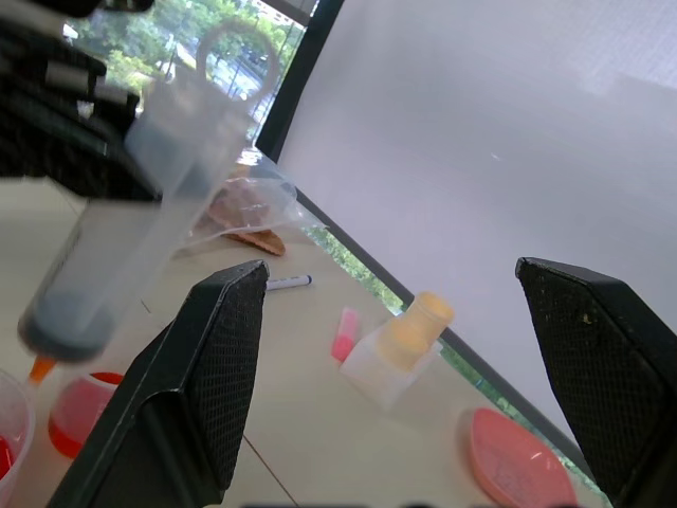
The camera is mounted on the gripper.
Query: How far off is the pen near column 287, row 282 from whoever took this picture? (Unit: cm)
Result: 60.6
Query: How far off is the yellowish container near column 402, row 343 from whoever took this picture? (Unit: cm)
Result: 49.3
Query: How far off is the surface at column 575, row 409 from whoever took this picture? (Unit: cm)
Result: 7.7
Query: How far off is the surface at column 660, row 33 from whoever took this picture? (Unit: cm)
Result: 56.5
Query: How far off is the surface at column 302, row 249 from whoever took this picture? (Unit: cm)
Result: 74.6
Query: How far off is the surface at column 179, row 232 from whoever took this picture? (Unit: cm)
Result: 19.5
